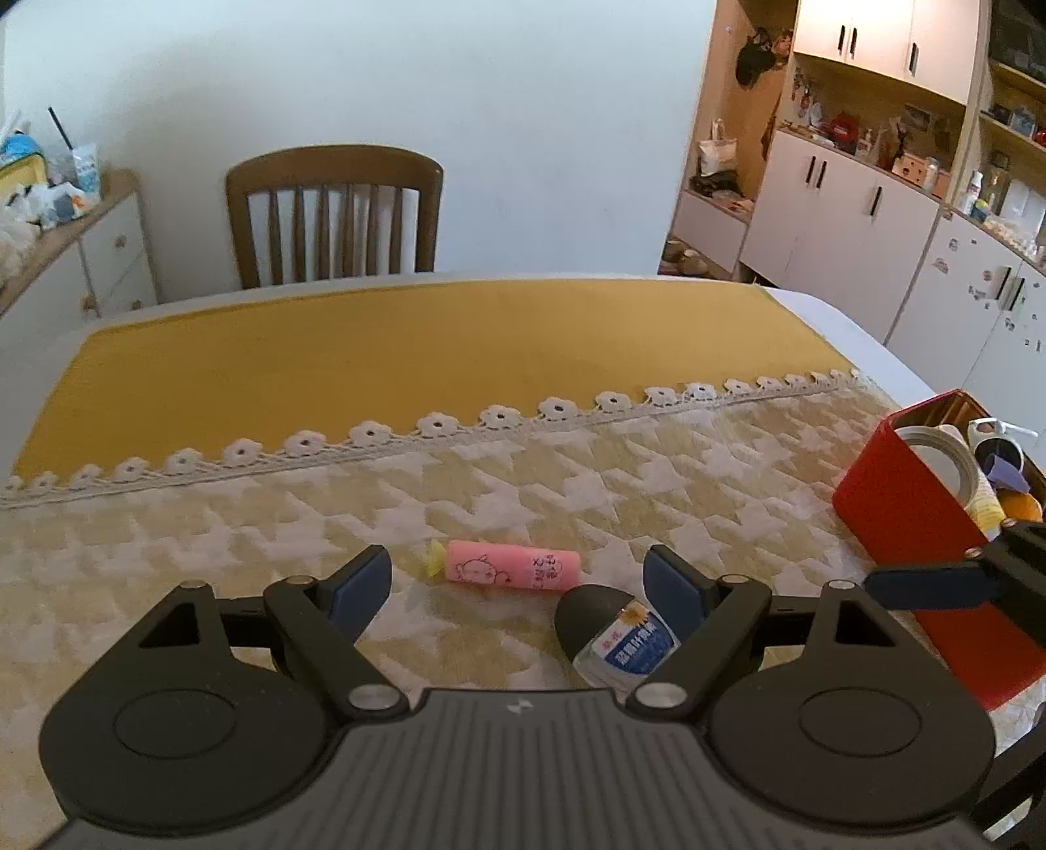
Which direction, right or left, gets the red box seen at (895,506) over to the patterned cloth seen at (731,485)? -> left
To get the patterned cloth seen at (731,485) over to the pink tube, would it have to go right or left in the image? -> left
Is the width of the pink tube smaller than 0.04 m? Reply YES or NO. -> YES
